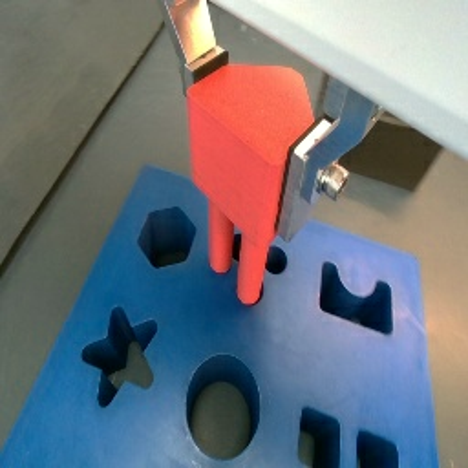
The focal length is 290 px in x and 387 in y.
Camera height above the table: 22.9 cm
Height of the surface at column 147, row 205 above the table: 5.0 cm
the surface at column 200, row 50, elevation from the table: 15.6 cm
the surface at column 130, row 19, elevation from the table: 3.3 cm
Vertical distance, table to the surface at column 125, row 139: 0.0 cm
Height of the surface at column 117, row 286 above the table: 5.0 cm
